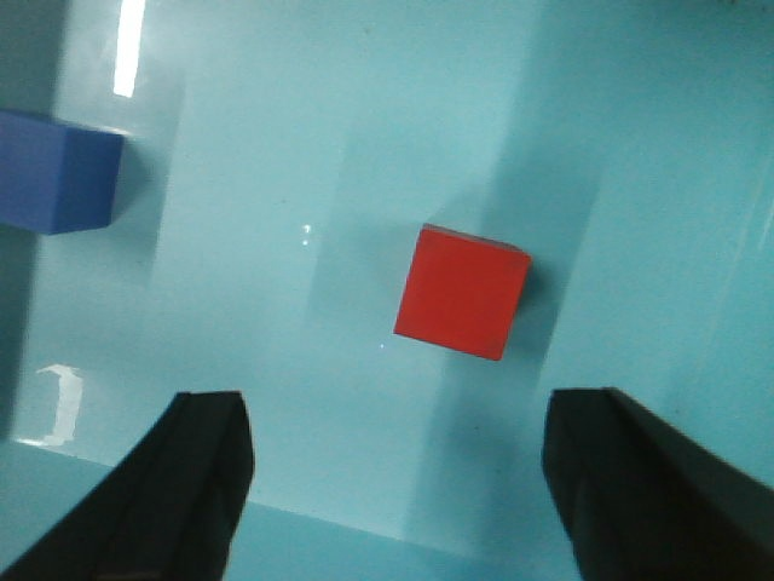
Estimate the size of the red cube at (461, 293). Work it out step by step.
True span ≈ 3.5 cm
Edges: (447, 346), (477, 238)
Span in the image = sqrt((477 - 447)^2 + (346 - 238)^2) = 112 px
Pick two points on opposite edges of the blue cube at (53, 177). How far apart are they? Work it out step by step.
True span ≈ 3.7 cm
Edges: (44, 234), (63, 123)
Span in the image = sqrt((63 - 44)^2 + (234 - 123)^2) = 113 px
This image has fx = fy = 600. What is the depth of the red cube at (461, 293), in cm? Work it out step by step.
Distance from the camera = focal length * true span / span in the image = 600 * 3.5 / 112 = 18.8 cm
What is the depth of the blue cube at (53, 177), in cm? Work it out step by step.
Distance from the camera = focal length * true span / span in the image = 600 * 3.7 / 113 = 19.6 cm
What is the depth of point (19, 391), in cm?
24.3
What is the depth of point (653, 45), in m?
0.211
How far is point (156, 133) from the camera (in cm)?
22.7
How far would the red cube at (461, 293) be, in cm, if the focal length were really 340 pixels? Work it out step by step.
Distance from the camera = focal length * true span / span in the image = 340 * 3.5 / 112 = 10.6 cm
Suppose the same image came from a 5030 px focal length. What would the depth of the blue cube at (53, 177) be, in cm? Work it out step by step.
Distance from the camera = focal length * true span / span in the image = 5030 * 3.7 / 113 = 164.7 cm
